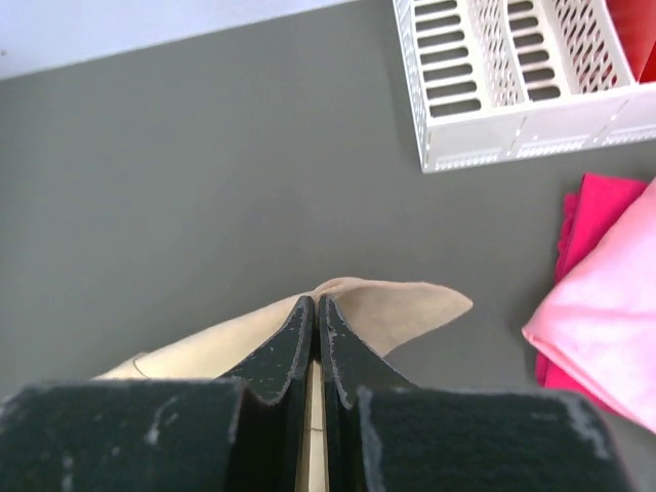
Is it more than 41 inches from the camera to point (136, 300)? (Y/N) N
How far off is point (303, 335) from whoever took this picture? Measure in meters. It's roughly 0.102 meters from the lens.
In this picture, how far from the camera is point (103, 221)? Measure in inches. The camera is 18.5 inches from point (103, 221).
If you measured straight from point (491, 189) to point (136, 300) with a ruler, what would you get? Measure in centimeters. They're about 39.0 centimeters apart.
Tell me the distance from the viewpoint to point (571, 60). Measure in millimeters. That's 405 millimeters.
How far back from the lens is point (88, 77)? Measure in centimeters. The depth is 54.1 centimeters.
